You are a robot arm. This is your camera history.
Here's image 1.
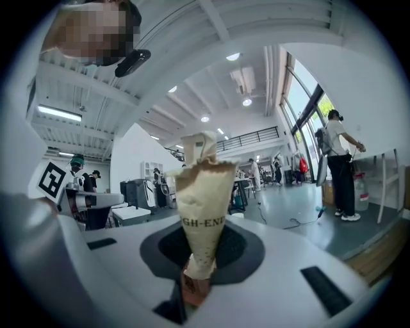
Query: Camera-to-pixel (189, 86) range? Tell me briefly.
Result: Maybe 4.66m.
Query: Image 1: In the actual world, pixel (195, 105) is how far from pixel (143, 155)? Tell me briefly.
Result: roughly 4.99m
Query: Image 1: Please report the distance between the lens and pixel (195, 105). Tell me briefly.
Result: Pixel (195, 105) sits about 6.30m away.
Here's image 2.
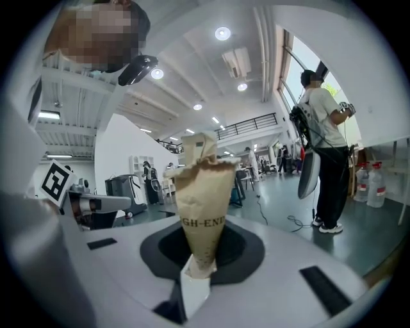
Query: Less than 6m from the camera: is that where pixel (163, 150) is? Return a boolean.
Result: True
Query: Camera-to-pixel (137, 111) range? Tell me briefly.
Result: Maybe 5.66m.
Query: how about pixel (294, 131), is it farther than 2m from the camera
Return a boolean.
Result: True
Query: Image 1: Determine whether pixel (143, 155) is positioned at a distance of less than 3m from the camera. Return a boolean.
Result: False
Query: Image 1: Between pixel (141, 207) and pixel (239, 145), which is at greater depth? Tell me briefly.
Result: Pixel (239, 145) is further away.
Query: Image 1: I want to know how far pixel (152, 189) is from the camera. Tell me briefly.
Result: 2.70m.
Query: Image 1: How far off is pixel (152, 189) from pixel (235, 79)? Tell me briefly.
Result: They're about 5.92m apart.
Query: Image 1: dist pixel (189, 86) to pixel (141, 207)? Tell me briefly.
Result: Somewhere around 6.20m.
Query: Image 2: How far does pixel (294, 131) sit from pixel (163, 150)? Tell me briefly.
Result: I get 6.73m.
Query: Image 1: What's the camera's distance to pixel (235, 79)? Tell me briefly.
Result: I'd estimate 3.71m.
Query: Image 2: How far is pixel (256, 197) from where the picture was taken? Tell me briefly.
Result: Maybe 2.15m.
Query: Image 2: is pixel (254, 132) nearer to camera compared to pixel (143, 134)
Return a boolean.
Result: False
